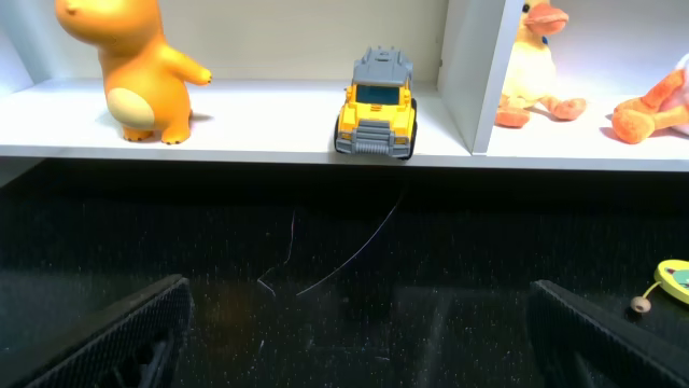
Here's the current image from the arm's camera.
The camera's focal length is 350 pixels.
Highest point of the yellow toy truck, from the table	6.4 in
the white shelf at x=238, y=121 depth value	13.8 in
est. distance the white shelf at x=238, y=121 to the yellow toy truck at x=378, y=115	6.4 in
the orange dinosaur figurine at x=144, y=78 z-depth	10.9 in
